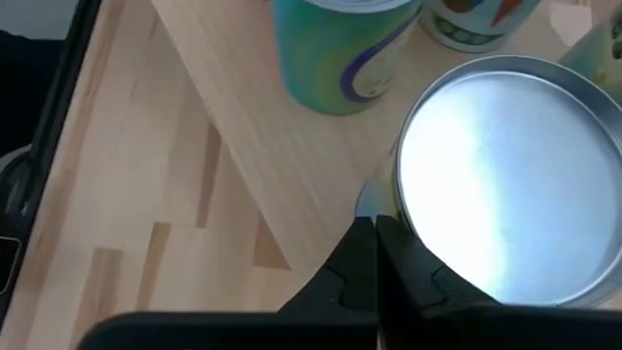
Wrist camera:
What is the depth separation between the big can located at (523, 179) and the point at (562, 48), the farther of the two? I need it in mm. No need to be exact.
around 105 millimeters
I'm trying to figure out if the point at (62, 125) or the point at (621, 8) is closer to the camera. Which?
the point at (621, 8)
I need the actual distance from the big can located at (523, 179) to the point at (573, 206), not the on-screen one. I need it in mm. No need to be exact.
around 16 millimeters
How far back from the lens is the point at (91, 71)? I need it in mm. No need to be exact.
around 377 millimeters
How far from the camera would you say the point at (573, 206) is? I need it in mm. No need to be exact.
around 106 millimeters
